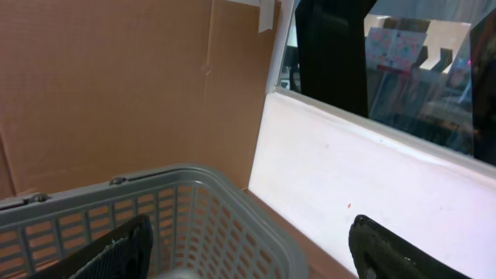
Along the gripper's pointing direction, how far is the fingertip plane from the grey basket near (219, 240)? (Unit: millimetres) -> 255 mm
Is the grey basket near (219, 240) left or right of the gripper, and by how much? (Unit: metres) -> Left 0.054 m
